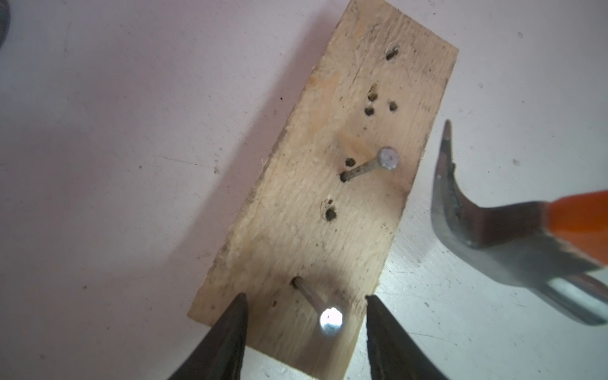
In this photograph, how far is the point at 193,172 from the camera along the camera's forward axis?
14.1 cm

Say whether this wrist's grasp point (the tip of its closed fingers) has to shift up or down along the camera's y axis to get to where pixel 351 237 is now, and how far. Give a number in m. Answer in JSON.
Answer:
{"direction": "up", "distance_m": 0.026}

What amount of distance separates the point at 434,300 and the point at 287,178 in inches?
5.47

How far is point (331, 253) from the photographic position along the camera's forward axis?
4.28 inches

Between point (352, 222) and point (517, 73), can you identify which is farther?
point (517, 73)

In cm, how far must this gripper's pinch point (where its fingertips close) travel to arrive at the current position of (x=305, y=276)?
1.3

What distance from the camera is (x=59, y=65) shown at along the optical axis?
13.8 cm

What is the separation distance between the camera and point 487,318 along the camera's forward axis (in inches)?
6.27

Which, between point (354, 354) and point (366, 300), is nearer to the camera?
point (366, 300)

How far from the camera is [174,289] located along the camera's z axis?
0.130m

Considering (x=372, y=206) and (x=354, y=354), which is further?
(x=354, y=354)

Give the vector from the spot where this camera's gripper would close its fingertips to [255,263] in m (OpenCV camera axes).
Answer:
(-0.024, -0.016, 0.007)

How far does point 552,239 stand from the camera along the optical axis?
0.291ft

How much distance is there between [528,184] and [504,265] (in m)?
0.119

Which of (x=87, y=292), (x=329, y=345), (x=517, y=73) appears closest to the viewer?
(x=329, y=345)

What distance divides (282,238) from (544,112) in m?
0.268

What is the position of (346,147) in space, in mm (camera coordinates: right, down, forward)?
(23, -21, 119)

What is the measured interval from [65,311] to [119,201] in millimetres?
62

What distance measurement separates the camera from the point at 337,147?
118 mm

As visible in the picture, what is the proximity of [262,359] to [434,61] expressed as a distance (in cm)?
20.9

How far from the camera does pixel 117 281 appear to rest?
126 millimetres

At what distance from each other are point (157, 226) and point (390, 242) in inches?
5.53

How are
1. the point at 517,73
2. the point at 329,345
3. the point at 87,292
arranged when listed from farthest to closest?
the point at 517,73, the point at 87,292, the point at 329,345

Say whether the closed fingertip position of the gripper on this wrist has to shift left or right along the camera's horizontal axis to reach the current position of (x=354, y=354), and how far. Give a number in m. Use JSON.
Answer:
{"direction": "right", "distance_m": 0.033}

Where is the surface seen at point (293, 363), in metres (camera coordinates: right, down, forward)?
(-0.005, 0.076, 0.098)

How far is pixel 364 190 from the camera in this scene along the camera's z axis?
11.7 cm

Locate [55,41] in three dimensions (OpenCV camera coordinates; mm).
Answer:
(-165, -90, 140)
